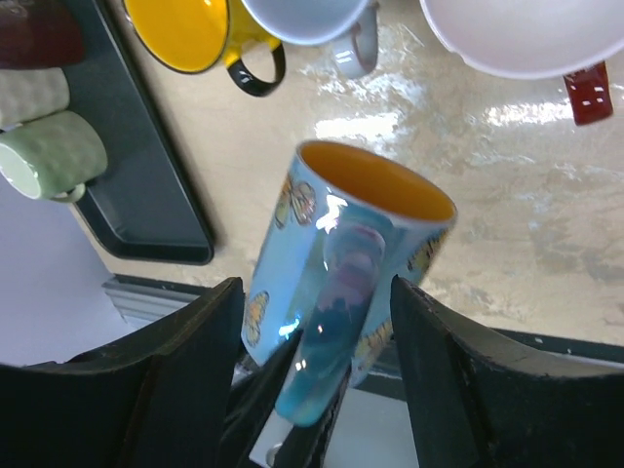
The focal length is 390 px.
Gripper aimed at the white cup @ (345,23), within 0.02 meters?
No

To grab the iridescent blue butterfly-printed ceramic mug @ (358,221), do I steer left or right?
right

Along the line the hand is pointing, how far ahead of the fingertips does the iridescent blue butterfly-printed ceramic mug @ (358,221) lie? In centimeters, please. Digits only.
2

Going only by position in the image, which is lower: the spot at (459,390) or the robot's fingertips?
The spot at (459,390)

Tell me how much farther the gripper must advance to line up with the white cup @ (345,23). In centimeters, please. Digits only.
13

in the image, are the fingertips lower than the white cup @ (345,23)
Yes

